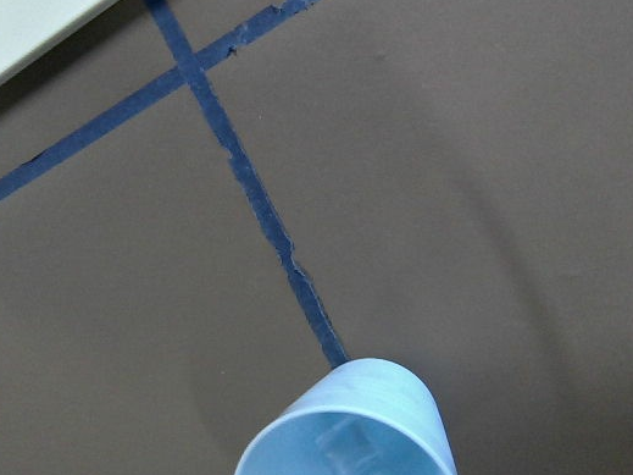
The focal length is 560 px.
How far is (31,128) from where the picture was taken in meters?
0.281

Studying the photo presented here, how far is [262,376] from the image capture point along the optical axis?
0.875 ft

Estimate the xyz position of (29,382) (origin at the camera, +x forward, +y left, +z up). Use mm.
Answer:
(289, 150, -76)

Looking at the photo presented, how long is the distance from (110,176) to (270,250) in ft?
0.291

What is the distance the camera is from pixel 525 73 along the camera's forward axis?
0.241 metres

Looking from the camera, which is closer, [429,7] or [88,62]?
[429,7]

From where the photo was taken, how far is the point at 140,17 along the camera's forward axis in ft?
0.880

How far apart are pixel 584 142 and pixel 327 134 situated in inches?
4.24

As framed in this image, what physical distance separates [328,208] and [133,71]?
0.116 meters

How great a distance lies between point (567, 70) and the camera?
9.35 inches

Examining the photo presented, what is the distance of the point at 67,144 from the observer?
27.8 centimetres

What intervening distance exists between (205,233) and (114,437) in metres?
0.116

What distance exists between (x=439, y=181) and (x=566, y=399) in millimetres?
108

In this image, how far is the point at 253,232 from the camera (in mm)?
264

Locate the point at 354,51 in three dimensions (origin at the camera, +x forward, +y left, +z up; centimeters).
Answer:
(25.2, -1.7, 8.2)

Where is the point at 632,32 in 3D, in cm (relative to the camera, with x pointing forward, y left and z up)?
(23.3, -12.7, 8.3)

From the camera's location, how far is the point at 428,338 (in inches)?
9.93

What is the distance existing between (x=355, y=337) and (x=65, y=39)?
202mm

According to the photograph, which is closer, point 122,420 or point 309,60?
point 309,60

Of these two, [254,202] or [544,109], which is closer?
[544,109]

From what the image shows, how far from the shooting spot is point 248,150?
26.2 centimetres
